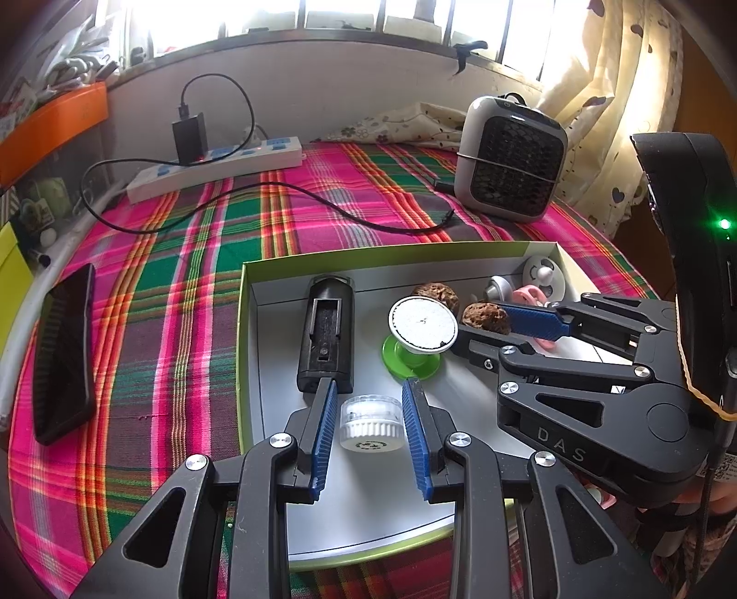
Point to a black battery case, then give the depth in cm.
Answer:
[327,332], 13.6 cm

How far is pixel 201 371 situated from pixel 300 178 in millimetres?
254

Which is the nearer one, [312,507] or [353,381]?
[312,507]

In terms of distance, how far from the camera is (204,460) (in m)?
0.063

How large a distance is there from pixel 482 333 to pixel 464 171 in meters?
0.199

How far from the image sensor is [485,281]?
20.3 cm

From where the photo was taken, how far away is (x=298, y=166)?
330 millimetres

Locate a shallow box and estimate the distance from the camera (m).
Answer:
(244,323), 0.128 m

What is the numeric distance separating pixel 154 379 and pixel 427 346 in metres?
0.154

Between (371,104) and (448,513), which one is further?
(371,104)

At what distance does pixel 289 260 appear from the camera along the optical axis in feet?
0.498

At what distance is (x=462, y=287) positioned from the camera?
7.70 inches

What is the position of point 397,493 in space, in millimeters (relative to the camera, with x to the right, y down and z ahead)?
(13, 80, 108)

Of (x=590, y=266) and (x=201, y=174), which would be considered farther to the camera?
(x=201, y=174)

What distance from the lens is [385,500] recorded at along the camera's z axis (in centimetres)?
10.6

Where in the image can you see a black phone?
[65,355]

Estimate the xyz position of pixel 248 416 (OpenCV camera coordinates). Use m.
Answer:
(-0.048, 0.041, 0.101)

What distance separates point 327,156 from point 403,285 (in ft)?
0.940

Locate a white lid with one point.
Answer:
(371, 424)

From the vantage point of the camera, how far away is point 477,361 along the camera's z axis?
0.438ft

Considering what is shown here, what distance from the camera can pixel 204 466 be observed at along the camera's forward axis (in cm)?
6.1
